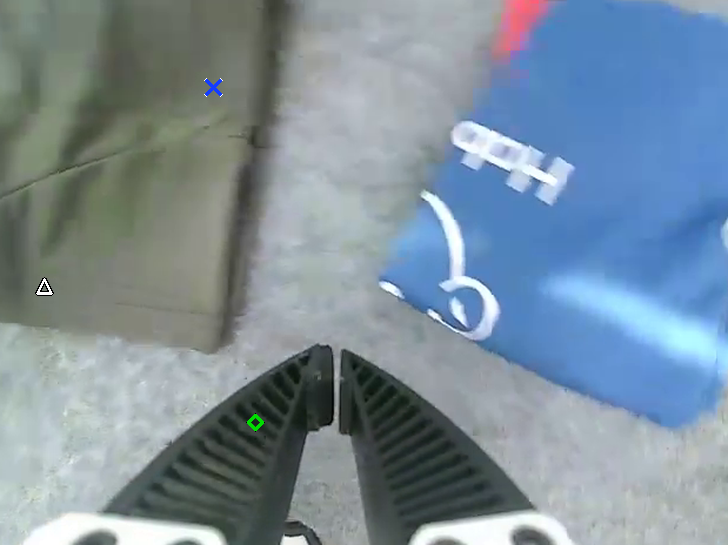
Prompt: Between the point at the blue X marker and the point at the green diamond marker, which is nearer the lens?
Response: the point at the green diamond marker

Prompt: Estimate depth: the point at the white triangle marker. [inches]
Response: 10.2 in

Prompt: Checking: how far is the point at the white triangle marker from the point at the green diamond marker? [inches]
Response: 8.1 in

